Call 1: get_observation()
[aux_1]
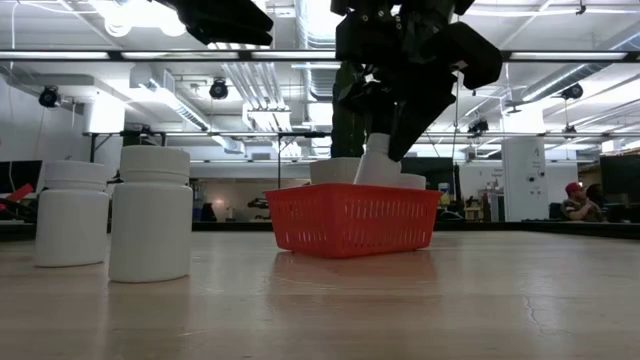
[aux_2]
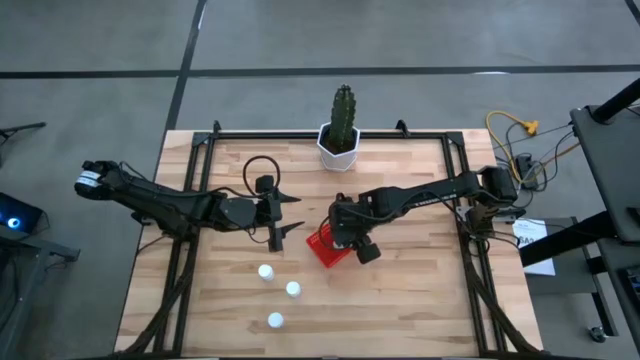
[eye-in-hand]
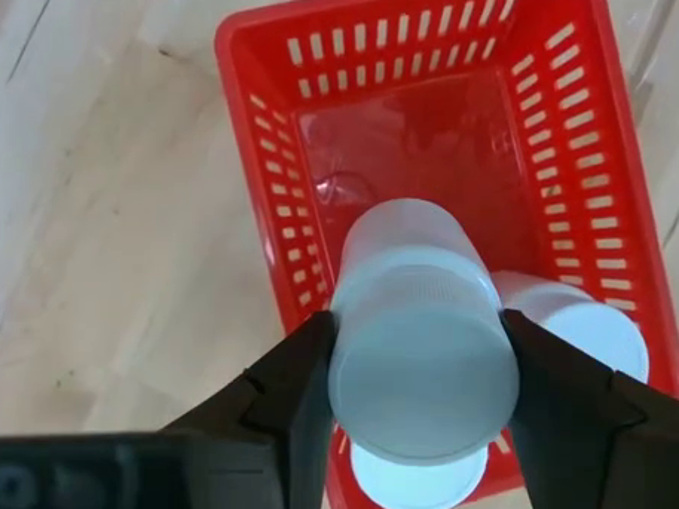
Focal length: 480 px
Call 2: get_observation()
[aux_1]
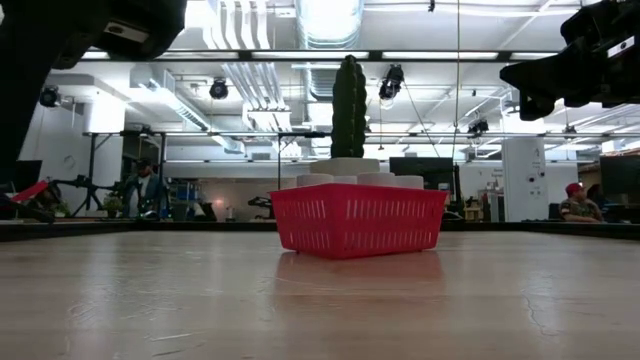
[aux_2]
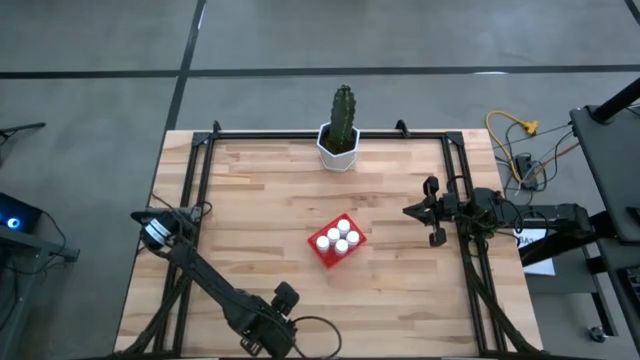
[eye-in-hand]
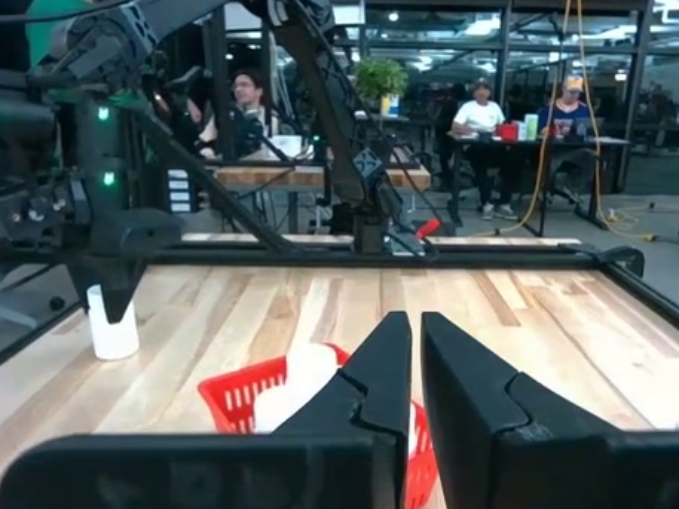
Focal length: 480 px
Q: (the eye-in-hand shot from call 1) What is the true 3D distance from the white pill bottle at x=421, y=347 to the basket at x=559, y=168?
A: 4.6 inches
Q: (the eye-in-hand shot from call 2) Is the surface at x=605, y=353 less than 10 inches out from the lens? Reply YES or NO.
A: NO
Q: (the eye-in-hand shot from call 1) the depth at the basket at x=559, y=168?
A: 6.8 inches
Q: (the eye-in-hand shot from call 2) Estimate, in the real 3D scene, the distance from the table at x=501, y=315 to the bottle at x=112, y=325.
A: 17.1 inches
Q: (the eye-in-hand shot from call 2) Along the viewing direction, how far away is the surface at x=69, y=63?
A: 16.4 inches
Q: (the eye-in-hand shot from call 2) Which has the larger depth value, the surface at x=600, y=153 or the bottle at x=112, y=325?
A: the surface at x=600, y=153
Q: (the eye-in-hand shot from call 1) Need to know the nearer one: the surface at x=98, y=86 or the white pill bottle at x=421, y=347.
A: the white pill bottle at x=421, y=347
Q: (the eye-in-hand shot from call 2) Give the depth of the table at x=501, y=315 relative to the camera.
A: 23.1 inches
